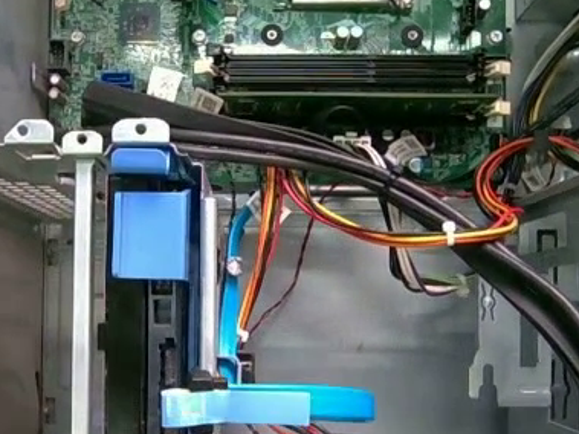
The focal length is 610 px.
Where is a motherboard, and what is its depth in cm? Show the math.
Location: (341, 29)
Opposite edges: (51, 52), (506, 52)
Size in the image = 506 - 51 = 455 px
True size ≈ 24.1 cm
Depth = focal length × true size / size in the image = 610 × 24.1 / 455 = 32.3 cm
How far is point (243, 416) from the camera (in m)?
0.14
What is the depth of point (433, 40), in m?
0.32
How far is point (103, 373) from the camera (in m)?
0.19
